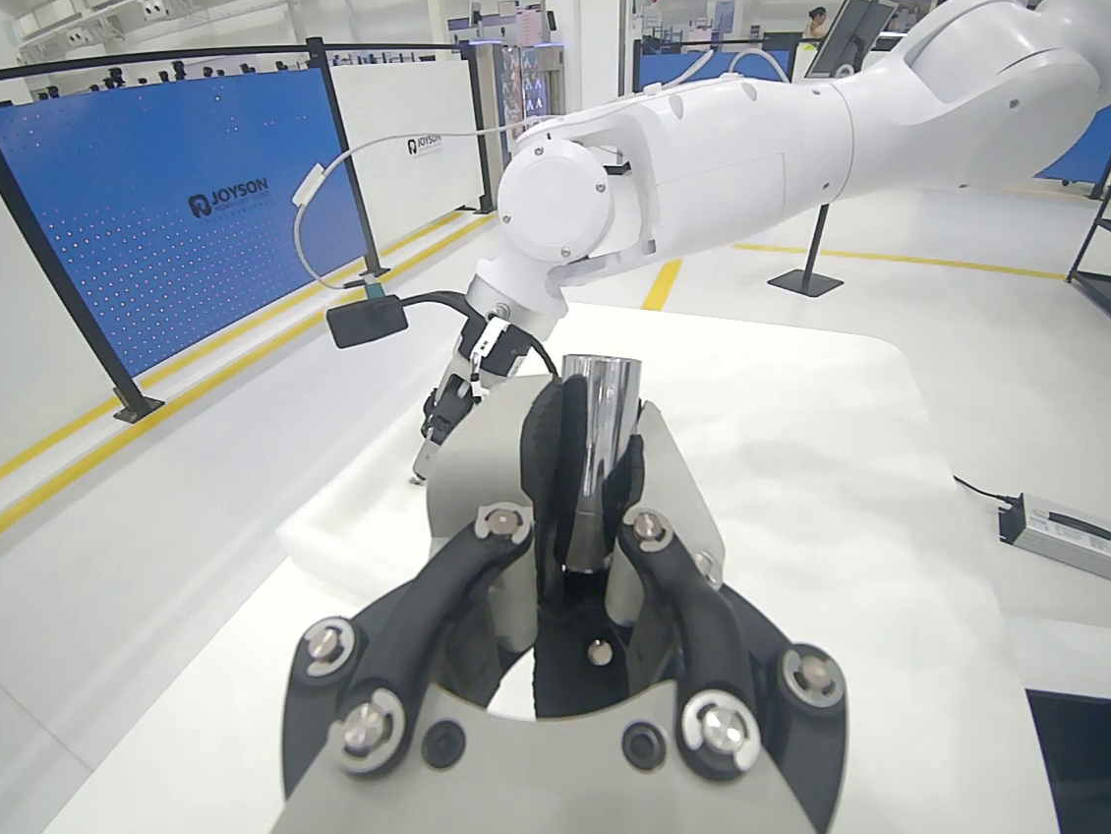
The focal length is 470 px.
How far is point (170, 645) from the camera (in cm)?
100.3
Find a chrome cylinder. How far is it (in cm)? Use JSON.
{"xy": [610, 379], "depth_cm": 11.2}
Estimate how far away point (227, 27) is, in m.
4.75
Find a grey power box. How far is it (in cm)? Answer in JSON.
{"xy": [1055, 523], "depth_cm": 106.3}
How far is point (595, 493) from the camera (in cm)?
11.2
